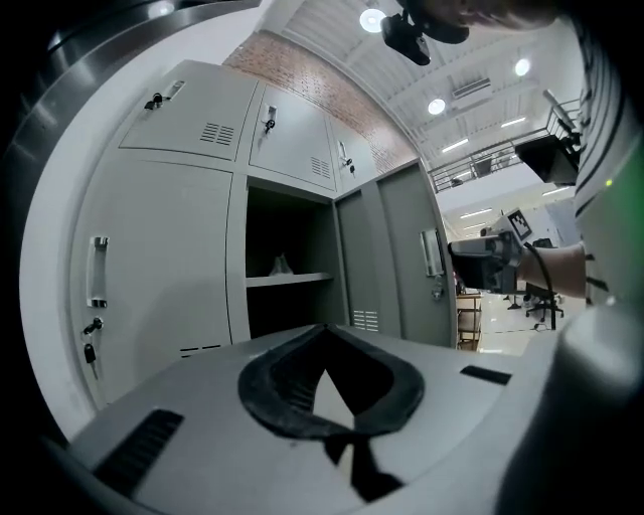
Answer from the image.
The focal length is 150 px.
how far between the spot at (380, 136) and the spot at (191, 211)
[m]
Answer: 3.031 m.
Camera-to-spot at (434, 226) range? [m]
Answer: 0.257 m.
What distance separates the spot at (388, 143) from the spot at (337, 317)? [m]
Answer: 3.194 m.
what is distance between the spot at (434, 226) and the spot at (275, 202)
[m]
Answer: 0.385 m.
